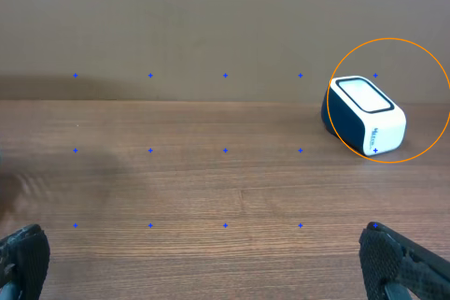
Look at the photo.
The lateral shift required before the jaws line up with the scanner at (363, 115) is 235 mm to the right.
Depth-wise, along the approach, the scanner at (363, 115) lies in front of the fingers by 346 mm.
